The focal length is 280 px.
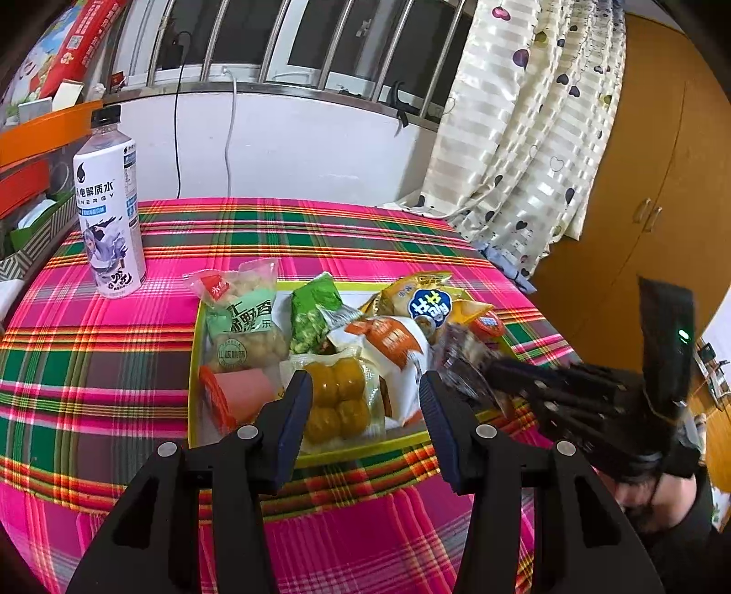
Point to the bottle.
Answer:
(109, 220)

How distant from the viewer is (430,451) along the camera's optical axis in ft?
0.620

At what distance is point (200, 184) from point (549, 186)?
3.396ft

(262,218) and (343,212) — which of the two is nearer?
(262,218)

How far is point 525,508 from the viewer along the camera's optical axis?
0.516ft

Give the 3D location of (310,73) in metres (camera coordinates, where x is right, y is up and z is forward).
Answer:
(-0.130, 0.576, 0.508)

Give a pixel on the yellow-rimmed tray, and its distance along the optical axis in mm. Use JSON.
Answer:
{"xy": [194, 365], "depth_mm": 157}

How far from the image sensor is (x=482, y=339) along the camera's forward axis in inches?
10.09

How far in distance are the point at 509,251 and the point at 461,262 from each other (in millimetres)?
597

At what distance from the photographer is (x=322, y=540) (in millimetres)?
123

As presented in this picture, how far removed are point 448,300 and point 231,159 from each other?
60.2 cm

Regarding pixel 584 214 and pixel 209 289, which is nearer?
pixel 209 289

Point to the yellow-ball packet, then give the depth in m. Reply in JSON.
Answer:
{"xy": [338, 402], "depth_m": 0.168}

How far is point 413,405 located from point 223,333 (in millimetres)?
137

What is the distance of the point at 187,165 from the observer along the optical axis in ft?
1.661

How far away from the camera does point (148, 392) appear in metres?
0.157

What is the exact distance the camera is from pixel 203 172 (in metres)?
0.536

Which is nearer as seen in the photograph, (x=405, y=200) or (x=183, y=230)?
(x=183, y=230)

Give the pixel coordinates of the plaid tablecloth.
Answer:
[91, 375]

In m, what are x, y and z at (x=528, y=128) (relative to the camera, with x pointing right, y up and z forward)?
(0.452, 0.489, 0.557)

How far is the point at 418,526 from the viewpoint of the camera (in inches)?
5.56
